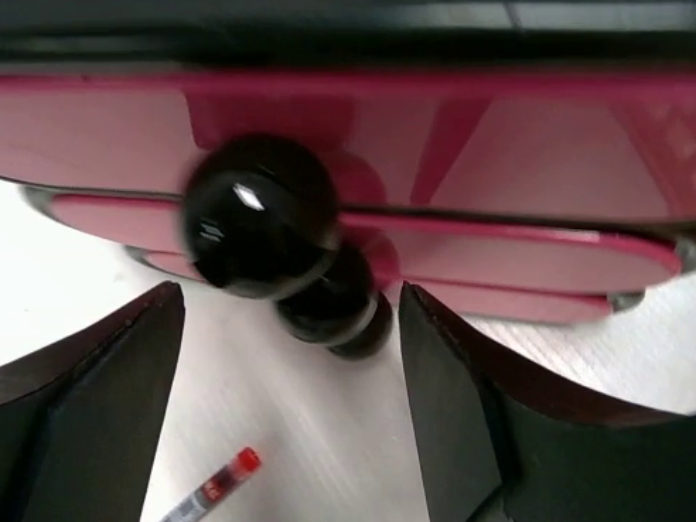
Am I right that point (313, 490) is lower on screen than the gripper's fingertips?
Yes.
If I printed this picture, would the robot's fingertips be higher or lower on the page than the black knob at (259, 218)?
In the picture, the robot's fingertips appear lower than the black knob at (259, 218).
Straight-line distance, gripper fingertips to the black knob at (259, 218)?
2.3 in in a straight line.
